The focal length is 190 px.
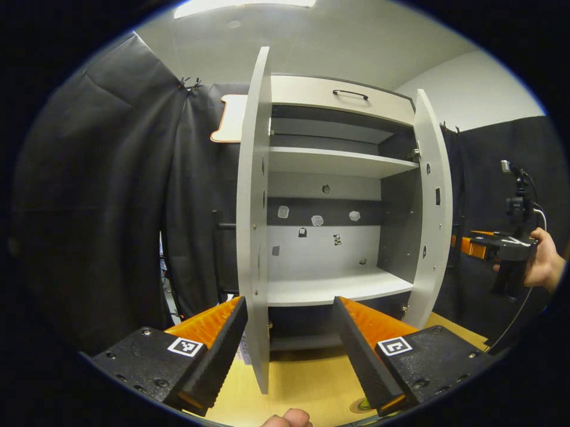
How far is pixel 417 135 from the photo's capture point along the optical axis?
452mm

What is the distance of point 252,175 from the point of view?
0.605ft

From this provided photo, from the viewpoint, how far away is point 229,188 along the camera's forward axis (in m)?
0.764

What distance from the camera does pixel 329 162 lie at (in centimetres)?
54.7

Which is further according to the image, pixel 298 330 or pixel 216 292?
pixel 216 292

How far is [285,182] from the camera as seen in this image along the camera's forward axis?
27.74 inches

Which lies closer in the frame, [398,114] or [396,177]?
[398,114]

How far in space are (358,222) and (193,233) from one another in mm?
692

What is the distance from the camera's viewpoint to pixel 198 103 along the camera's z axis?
711mm

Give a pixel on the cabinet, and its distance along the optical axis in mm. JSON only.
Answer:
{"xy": [326, 178], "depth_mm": 721}

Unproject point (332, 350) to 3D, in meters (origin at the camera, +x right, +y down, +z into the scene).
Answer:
(0.176, 0.597, 0.528)

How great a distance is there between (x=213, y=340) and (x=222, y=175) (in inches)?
29.85

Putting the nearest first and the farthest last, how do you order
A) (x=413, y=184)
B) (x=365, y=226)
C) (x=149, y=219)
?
(x=413, y=184), (x=149, y=219), (x=365, y=226)

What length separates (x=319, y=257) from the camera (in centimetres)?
71.2

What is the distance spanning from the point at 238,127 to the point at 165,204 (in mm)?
483

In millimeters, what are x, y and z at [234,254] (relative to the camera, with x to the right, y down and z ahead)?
(-215, 199, 773)

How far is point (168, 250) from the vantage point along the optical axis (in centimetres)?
68.9

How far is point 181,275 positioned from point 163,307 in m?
0.204
